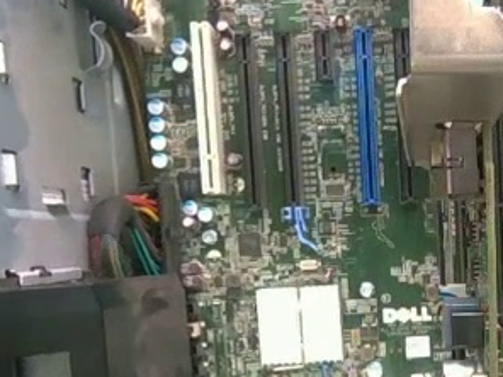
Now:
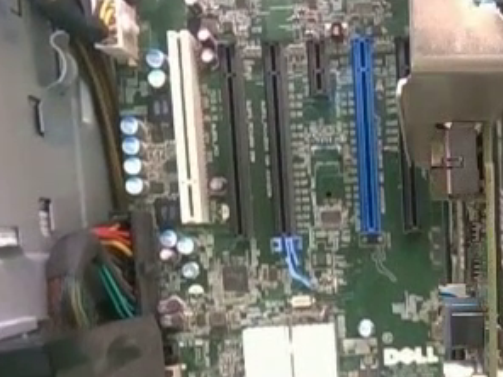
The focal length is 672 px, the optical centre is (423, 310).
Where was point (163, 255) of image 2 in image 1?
[186, 223]
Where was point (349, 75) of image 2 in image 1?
[352, 62]
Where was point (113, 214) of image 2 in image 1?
[141, 185]
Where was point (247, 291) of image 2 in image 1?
[260, 256]
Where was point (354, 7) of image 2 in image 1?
[356, 1]
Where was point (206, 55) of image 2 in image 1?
[224, 43]
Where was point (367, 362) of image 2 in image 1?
[368, 320]
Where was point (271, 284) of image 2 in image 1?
[281, 249]
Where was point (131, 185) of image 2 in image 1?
[157, 160]
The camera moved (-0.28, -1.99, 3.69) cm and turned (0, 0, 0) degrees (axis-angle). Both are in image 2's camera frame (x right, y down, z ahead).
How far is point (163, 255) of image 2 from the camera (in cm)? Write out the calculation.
In image 1: (186, 223)
Lens distortion: small
Corrected for the turn = (186, 223) rotated by (0, 0, 0) degrees = (186, 223)
Disparity in y = 223 − 255 = -32 px
Pixels from centre = 223 − 310 = -87 px
Depth = (focal length × move down − pixels from centre × move ahead) / disparity = (672 × (-1.99) − (-87) × 3.69) / (-32) = (-1337.28 − (-321.03)) / (-32) = -1016.25 / (-32) = 31.8 cm
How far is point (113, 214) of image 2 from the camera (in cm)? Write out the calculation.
In image 1: (141, 185)
Lens distortion: small
Corrected for the turn = (141, 185) rotated by (0, 0, 0) degrees = (141, 185)
Disparity in y = 185 − 214 = -29 px
Pixels from centre = 185 − 310 = -125 px
Depth = (focal length × move down − pixels from centre × move ahead) / disparity = (672 × (-1.99) − (-125) × 3.69) / (-29) = (-1337.28 − (-461.25)) / (-29) = -876.03 / (-29) = 30.2 cm
